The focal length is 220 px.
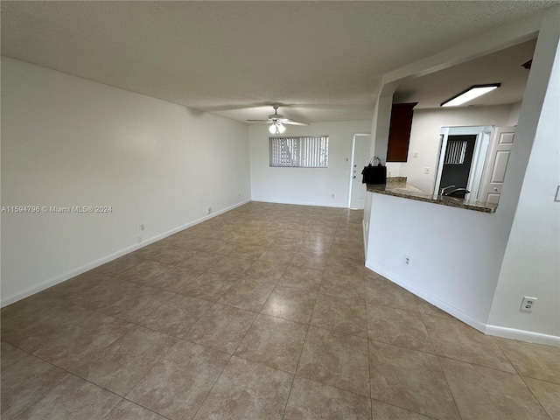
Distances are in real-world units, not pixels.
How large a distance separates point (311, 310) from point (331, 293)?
36 centimetres

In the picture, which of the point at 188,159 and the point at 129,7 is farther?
the point at 188,159

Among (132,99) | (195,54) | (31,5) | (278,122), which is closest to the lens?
(31,5)

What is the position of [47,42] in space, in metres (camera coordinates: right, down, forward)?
(-1.86, -1.34, 1.73)

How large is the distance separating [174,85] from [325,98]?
2157 millimetres

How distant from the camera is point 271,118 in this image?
13.1 feet

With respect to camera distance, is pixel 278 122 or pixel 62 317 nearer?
pixel 62 317

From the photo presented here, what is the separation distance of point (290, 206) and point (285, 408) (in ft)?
16.7

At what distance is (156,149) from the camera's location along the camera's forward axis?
359cm

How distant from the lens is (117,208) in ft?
10.1

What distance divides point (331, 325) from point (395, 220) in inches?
55.6

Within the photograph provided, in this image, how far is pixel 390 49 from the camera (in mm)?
1851

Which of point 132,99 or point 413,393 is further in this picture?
point 132,99

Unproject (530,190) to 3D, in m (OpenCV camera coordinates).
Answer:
(1.76, -0.14, 1.52)

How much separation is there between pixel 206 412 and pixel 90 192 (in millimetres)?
2832

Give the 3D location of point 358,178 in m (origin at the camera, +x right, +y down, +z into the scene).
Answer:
(2.09, -0.85, 5.77)

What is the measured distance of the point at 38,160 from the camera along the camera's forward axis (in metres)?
2.26

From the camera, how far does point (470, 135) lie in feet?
14.4

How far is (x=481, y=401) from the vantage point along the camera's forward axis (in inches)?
51.8

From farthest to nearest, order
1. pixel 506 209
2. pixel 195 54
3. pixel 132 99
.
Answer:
pixel 132 99, pixel 195 54, pixel 506 209

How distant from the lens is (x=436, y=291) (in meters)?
2.17

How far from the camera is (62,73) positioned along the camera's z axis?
235 centimetres

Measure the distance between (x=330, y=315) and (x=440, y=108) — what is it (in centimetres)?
428
